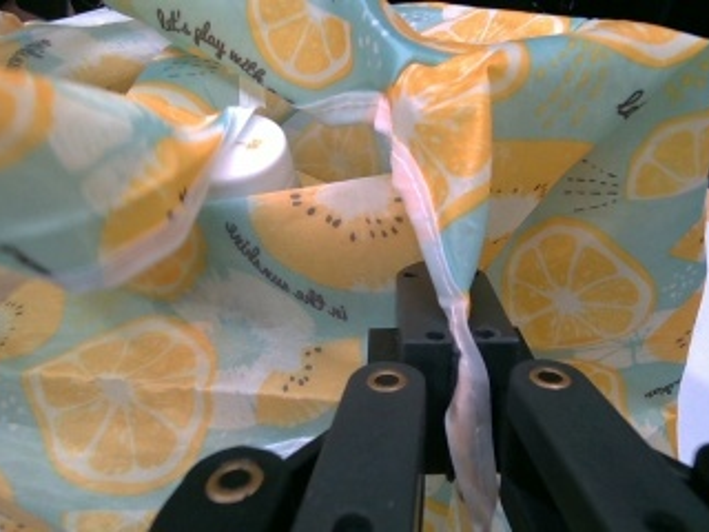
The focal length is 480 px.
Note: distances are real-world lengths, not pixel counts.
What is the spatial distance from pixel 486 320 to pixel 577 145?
0.049m

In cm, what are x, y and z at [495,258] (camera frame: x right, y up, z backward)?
(4.1, 0.2, -13.6)

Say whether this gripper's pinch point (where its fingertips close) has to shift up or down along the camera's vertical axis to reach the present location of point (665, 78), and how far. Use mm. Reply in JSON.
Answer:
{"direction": "up", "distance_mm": 45}

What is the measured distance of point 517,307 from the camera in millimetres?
147

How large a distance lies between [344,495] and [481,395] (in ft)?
0.110

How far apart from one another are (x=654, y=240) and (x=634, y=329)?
3.3cm

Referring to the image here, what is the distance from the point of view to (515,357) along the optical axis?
0.076m

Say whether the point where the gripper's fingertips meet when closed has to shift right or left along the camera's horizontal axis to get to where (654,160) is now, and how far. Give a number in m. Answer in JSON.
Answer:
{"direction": "right", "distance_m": 0.052}

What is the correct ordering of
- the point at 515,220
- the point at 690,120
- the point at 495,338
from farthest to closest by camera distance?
the point at 515,220
the point at 690,120
the point at 495,338

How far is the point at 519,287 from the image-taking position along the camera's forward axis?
0.143 m

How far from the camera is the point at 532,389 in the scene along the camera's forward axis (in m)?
0.065

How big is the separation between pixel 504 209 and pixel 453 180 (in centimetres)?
3.5

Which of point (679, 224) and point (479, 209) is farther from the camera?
point (679, 224)

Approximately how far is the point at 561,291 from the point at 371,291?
0.060 meters

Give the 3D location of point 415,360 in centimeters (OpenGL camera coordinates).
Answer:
(1.0, -1.5, -7.8)

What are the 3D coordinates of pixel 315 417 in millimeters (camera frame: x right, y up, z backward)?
(-10, -42, -135)

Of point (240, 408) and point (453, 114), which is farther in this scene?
point (240, 408)

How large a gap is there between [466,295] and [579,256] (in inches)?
2.53

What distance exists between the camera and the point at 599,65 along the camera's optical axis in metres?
0.091

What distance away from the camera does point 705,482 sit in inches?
1.99

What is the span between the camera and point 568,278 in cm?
13.7

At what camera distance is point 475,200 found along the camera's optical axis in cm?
8.6

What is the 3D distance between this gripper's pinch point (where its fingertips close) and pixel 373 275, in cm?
1.8

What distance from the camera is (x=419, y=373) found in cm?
7.1

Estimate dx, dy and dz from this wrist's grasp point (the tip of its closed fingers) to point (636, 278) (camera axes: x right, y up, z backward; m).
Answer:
(0.062, 0.003, -0.020)

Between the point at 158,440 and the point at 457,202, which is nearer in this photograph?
the point at 457,202

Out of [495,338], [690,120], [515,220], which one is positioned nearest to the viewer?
[495,338]
